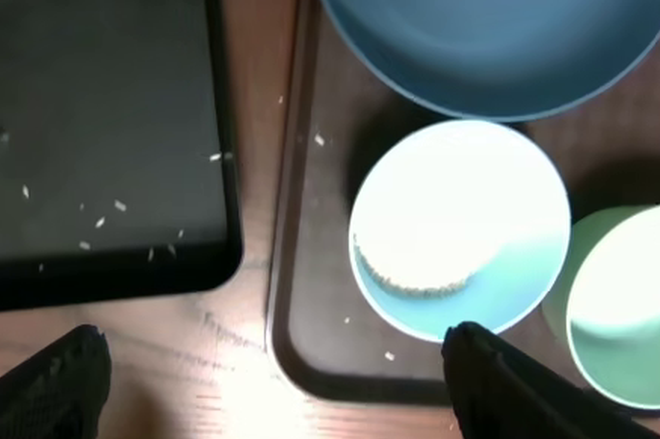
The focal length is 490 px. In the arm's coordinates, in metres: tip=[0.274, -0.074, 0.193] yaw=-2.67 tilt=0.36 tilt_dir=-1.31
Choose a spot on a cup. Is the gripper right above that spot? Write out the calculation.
Cup: pixel (647, 306)
Where the gripper would land: (244, 197)
Error right in the picture: about 0.258 m
Error up in the picture: about -0.069 m
Picture right, in the arm's axes = (cos(yaw), sin(yaw)) = (cos(-2.67), sin(-2.67)) = (-0.891, -0.454)
Picture up, in the arm's axes = (-sin(yaw), cos(yaw)) = (0.454, -0.891)
Move = error right * picture right + error up * picture up = 0.258 * (-0.891, -0.454) + (-0.069) * (0.454, -0.891) = (-0.261, -0.056) m
Target = tip + move = (0.274, -0.074) + (-0.261, -0.056) = (0.013, -0.130) m
Length of the move = sqrt((-0.261)^2 + (-0.056)^2) = 0.267 m
Lined up (within 0.02 m)? 0.267 >= 0.02, so no
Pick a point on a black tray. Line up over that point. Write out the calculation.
Black tray: pixel (8, 106)
Where the gripper would land: (244, 197)
Error right in the picture: about -0.136 m
Error up in the picture: about 0.054 m
Picture right, in the arm's axes = (cos(yaw), sin(yaw)) = (cos(-2.67), sin(-2.67)) = (-0.891, -0.454)
Picture up, in the arm's axes = (-sin(yaw), cos(yaw)) = (0.454, -0.891)
Move = error right * picture right + error up * picture up = -0.136 * (-0.891, -0.454) + 0.054 * (0.454, -0.891) = (0.146, 0.014) m
Target = tip + move = (0.274, -0.074) + (0.146, 0.014) = (0.420, -0.060) m
Length of the move = sqrt(0.146^2 + 0.014^2) = 0.147 m
Lined up already (within 0.02 m)? 0.147 >= 0.02, so no
